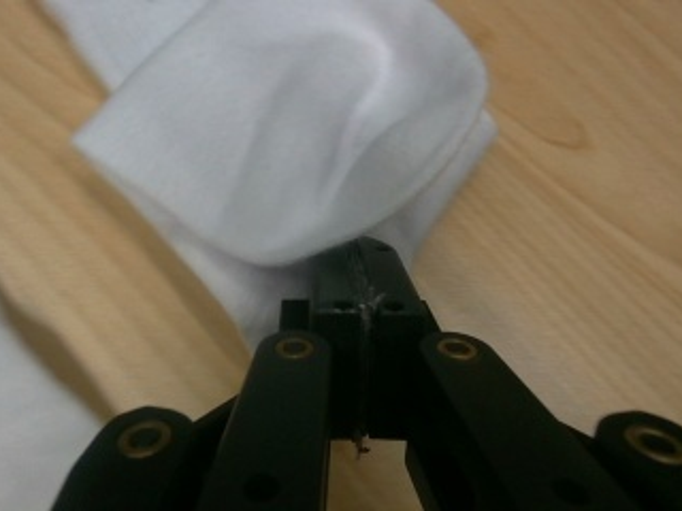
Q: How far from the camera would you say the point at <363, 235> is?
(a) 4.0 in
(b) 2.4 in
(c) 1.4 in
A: (a) 4.0 in
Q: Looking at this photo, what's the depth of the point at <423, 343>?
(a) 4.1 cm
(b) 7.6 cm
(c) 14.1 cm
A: (b) 7.6 cm
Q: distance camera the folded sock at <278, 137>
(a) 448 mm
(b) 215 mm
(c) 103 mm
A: (c) 103 mm
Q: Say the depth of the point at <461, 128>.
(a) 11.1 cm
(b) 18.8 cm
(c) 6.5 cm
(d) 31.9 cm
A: (a) 11.1 cm
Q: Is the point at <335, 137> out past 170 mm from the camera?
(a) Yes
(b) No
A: (b) No
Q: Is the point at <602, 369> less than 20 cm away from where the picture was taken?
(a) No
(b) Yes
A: (b) Yes
